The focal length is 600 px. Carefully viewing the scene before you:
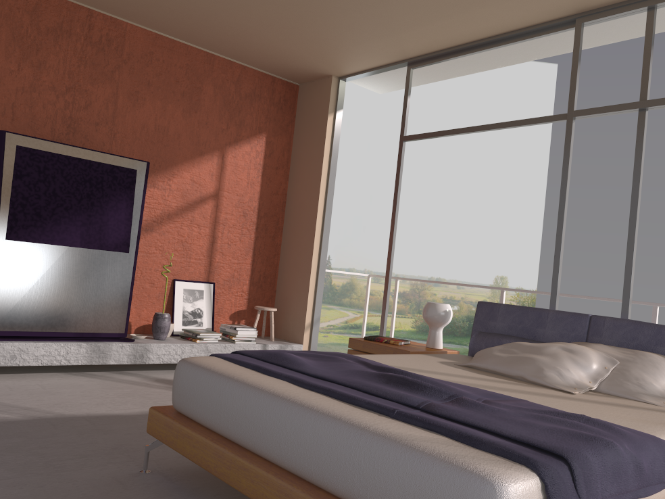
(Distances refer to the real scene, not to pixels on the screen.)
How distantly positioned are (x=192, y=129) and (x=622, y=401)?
4.61m

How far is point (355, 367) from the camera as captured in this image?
2.84 metres

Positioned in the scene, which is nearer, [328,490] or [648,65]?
[328,490]

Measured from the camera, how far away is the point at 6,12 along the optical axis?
4.87m

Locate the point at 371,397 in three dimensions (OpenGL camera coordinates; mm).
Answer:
(147, -559, -2259)

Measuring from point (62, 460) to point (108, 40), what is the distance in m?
3.92

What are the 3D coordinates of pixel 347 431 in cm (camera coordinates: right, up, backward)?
(5, -59, -193)

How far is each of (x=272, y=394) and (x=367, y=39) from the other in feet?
13.0

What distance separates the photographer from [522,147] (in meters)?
23.7

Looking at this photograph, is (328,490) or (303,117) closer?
(328,490)

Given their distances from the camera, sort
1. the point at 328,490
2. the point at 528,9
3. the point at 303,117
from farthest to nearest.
1. the point at 303,117
2. the point at 528,9
3. the point at 328,490

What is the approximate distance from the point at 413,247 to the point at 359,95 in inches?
249

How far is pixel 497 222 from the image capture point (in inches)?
927

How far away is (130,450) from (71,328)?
6.67 feet

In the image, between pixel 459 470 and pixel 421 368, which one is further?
pixel 421 368

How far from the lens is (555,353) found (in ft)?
10.8

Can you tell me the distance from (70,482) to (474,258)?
71.8ft

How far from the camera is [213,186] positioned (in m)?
6.18

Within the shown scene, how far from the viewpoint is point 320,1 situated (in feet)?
15.5

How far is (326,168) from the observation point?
252 inches

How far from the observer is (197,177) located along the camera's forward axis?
6.06 metres

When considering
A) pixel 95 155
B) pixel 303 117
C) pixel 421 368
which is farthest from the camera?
pixel 303 117

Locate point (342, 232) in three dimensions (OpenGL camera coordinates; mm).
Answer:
(383, 671, -23346)
